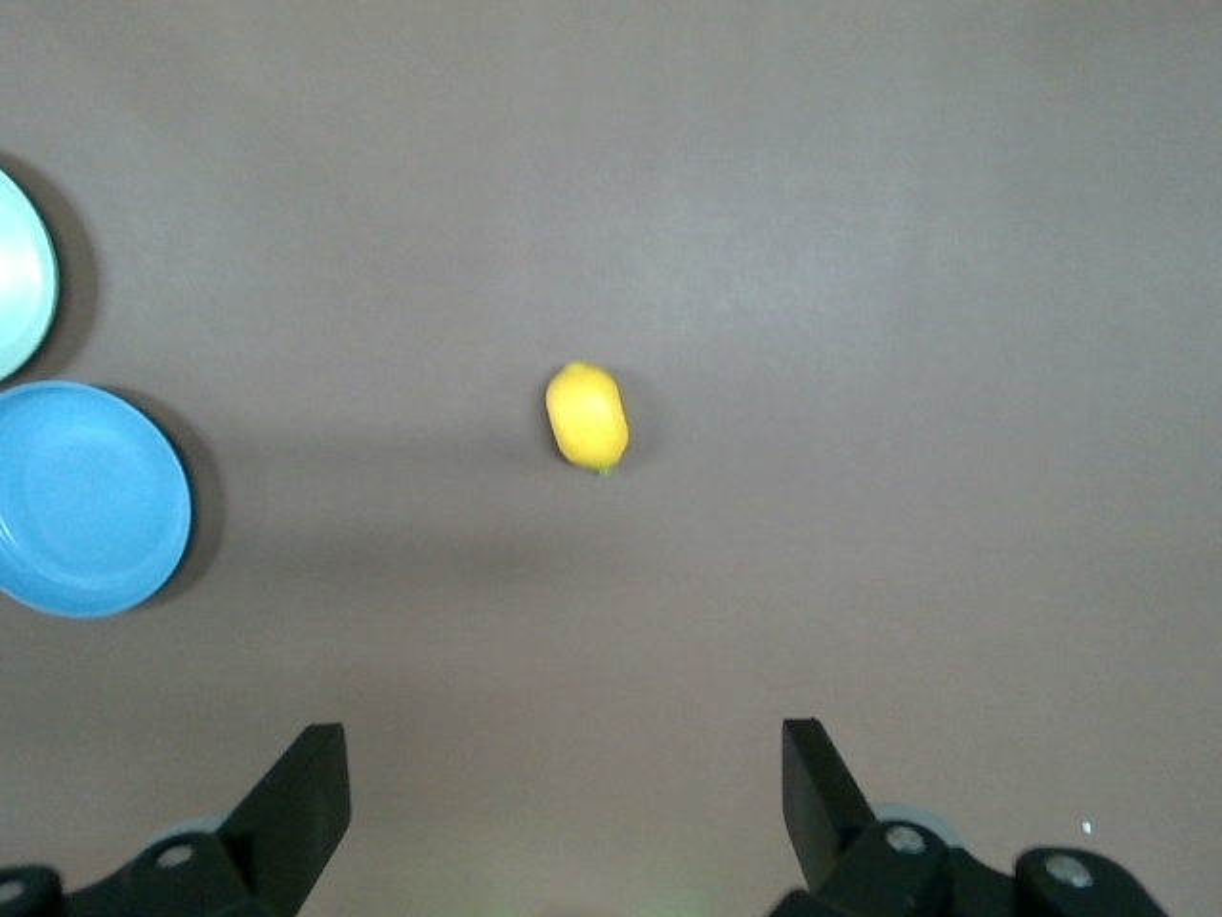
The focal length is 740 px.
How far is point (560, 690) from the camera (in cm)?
65.3
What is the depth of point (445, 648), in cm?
64.7
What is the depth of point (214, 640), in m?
0.648
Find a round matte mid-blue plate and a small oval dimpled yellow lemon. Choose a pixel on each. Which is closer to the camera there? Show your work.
Round matte mid-blue plate: at (96, 491), depth ≈ 62.0 cm
Small oval dimpled yellow lemon: at (587, 419), depth ≈ 55.3 cm
Compare the depths: 55.3 < 62.0
Closer to the camera: small oval dimpled yellow lemon
